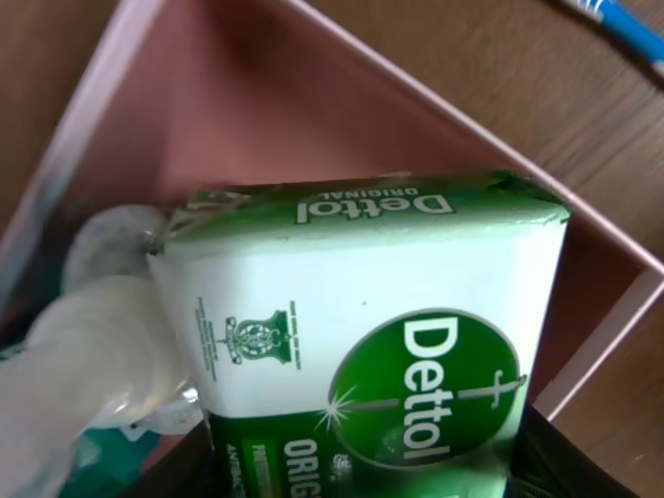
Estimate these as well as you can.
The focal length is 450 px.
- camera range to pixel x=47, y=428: 10.4 centimetres
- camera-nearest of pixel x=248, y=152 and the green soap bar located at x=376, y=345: the green soap bar located at x=376, y=345
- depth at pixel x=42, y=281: 19.5 centimetres
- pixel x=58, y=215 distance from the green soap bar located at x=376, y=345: 16.6 centimetres
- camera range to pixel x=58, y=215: 18.3 centimetres
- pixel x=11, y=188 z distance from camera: 27.0 centimetres
